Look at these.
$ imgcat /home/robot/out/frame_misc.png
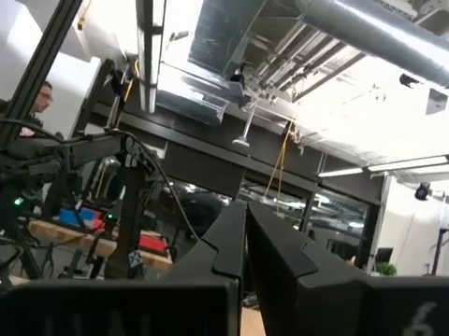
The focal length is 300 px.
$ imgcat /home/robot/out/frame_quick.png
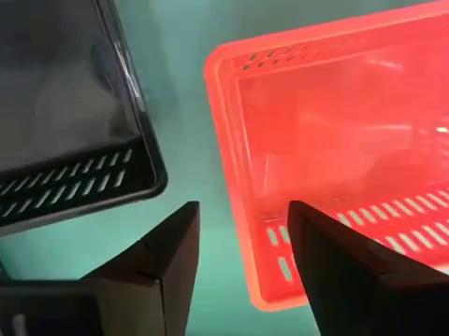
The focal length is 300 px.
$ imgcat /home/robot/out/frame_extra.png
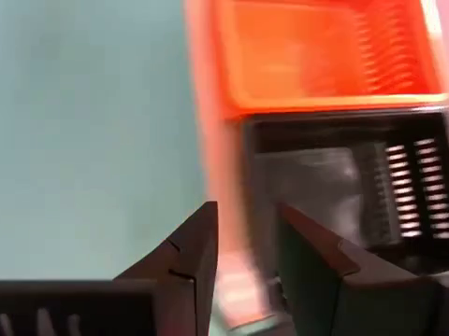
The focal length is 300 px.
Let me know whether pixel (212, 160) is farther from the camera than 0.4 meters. No.
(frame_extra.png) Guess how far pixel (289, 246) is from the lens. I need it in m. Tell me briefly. Pixel (289, 246) lies at roughly 0.09 meters from the camera.
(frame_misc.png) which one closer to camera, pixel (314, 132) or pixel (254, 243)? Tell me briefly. Looking at pixel (314, 132) and pixel (254, 243), the camera sits closer to pixel (254, 243).
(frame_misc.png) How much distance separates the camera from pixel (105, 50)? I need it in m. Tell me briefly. The camera sees pixel (105, 50) at a depth of 3.94 meters.
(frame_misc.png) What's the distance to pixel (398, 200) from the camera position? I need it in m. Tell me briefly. The z-distance from the camera to pixel (398, 200) is 4.57 meters.
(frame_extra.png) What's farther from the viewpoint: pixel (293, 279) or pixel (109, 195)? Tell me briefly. Given pixel (293, 279) and pixel (109, 195), the farther one from the lens is pixel (109, 195).
